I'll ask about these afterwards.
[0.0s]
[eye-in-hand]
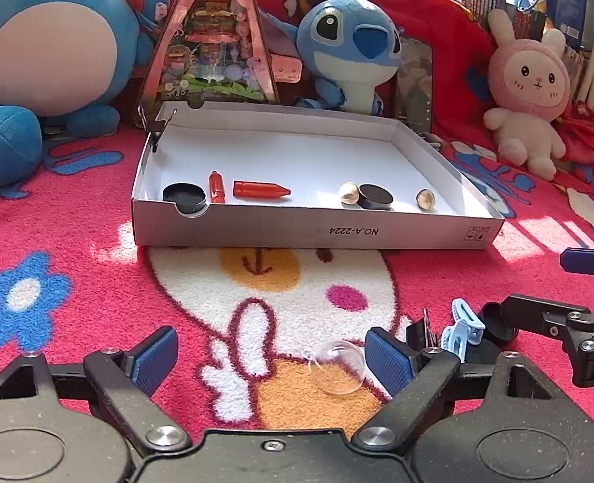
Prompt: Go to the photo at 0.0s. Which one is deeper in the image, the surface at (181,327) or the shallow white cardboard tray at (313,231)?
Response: shallow white cardboard tray at (313,231)

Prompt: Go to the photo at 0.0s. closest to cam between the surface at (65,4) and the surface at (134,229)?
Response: surface at (134,229)

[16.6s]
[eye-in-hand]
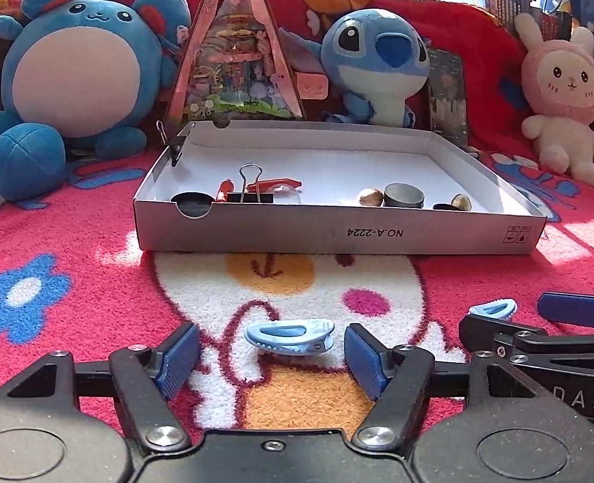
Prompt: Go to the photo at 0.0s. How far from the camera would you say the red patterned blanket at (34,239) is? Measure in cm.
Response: 20.4

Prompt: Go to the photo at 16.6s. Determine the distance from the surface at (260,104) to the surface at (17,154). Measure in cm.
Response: 27.7

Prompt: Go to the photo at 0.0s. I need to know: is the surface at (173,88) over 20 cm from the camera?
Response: yes

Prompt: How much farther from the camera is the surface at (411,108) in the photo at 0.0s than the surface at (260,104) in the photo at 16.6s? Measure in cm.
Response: 13.0

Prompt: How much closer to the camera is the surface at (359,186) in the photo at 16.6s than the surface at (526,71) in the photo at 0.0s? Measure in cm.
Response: 15.5

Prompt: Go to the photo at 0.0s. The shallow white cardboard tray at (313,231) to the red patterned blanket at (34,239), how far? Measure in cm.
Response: 19.9

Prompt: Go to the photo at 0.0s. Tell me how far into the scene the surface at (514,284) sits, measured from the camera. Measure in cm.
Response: 27.4

